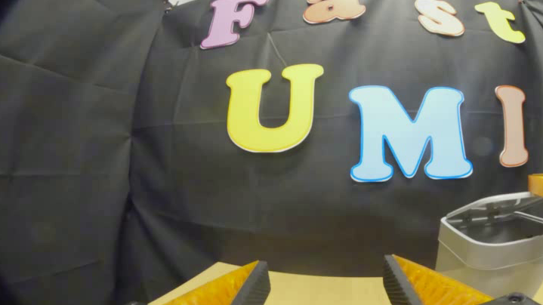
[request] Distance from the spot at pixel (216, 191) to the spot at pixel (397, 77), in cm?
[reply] Around 83.2 cm
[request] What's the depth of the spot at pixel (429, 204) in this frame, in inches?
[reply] Around 25.9 in
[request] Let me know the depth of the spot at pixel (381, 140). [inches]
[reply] Around 28.8 in
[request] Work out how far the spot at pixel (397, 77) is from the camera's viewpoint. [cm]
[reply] Around 75.1 cm
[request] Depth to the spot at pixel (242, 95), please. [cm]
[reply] Around 90.3 cm
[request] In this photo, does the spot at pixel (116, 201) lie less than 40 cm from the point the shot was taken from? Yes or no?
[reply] No
